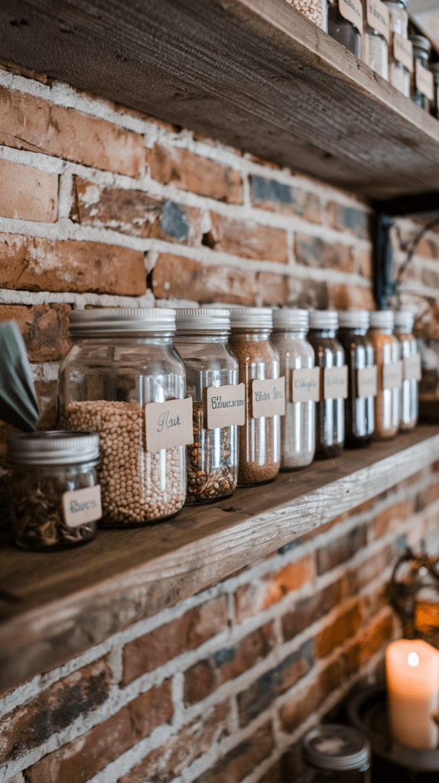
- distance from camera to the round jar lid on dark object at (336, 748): 111.8 cm
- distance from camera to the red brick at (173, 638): 95.1 cm
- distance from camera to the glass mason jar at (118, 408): 66.8 cm
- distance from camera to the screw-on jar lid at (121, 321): 67.7 cm
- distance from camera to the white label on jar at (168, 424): 68.0 cm
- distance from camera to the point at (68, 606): 54.9 cm
